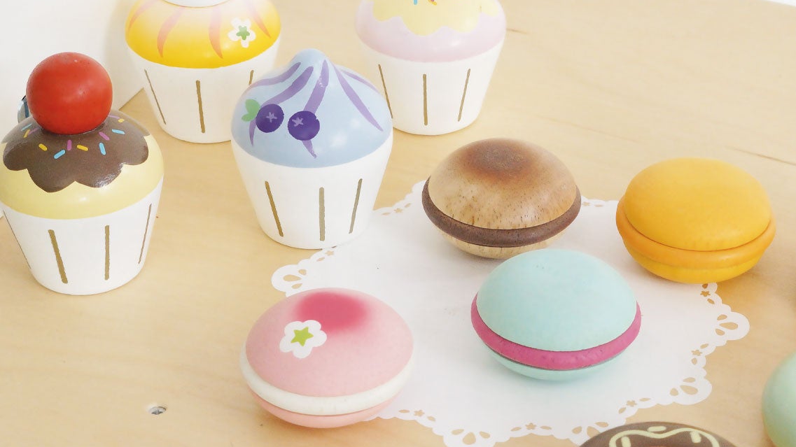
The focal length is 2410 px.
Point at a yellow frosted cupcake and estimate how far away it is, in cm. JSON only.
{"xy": [201, 40], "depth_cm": 79.0}
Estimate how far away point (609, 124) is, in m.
0.82
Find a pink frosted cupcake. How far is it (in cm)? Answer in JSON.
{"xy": [432, 32], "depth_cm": 78.8}
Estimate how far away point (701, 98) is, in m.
0.83
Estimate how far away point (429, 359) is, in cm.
71.7
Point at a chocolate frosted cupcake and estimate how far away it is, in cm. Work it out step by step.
Position in the image: (80, 182)
Endpoints: (62, 53), (94, 291)
Size in pixels = sqrt((94 - 62)**2 + (291 - 53)**2) = 240 px
Actual size ~ 7.2 cm
Depth = focal length * actual size / size in pixels = 2410 * 7.2 / 240 = 72.3 cm
